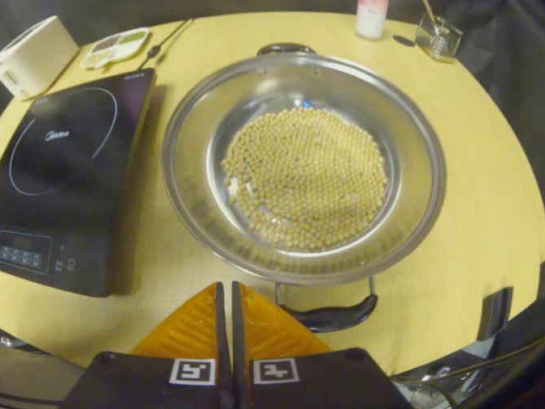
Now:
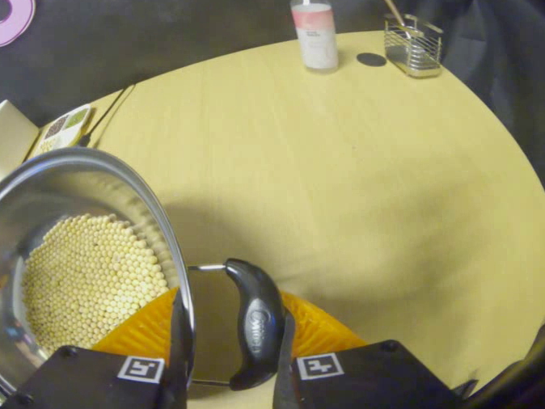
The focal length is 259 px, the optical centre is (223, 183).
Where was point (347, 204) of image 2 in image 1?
hidden
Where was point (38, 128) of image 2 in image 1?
[78, 45]
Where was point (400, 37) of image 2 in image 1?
[427, 31]
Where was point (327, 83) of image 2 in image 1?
[373, 48]
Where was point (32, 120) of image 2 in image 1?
[74, 37]
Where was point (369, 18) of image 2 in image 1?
[406, 12]
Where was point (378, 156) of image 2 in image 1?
[414, 97]
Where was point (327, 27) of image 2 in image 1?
[382, 10]
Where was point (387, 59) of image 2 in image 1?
[415, 43]
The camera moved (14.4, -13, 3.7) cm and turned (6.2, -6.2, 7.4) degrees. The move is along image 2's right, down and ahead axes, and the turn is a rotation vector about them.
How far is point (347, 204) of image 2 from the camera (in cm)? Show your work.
Same point in image 1: hidden, so can't triangulate
Depth ≈ 24.3 cm
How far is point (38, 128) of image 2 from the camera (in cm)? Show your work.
Same point in image 1: (78, 45)
Lens distortion: too large to triangulate
Depth ≈ 59.4 cm
